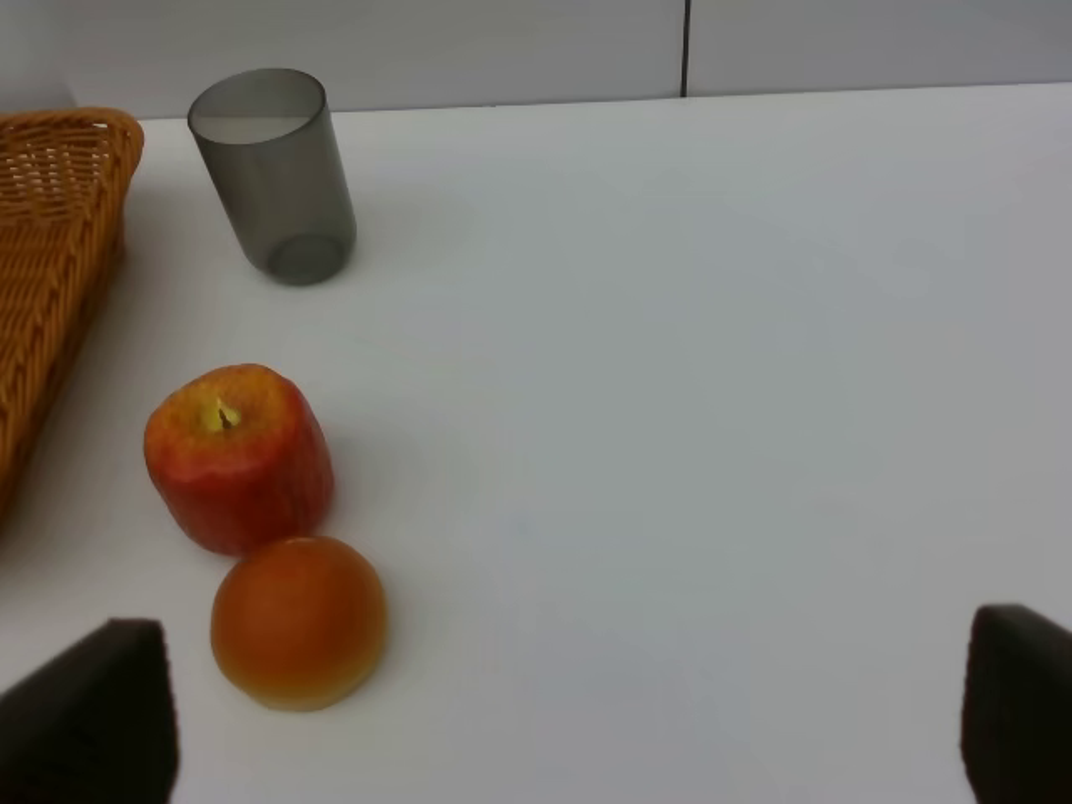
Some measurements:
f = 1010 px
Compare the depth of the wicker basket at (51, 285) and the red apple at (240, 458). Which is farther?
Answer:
wicker basket
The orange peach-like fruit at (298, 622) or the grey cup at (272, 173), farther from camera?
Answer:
grey cup
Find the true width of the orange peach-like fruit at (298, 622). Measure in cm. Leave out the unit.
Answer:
6.5
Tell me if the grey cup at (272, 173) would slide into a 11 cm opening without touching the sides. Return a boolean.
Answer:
True
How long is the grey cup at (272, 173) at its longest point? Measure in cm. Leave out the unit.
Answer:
11.1
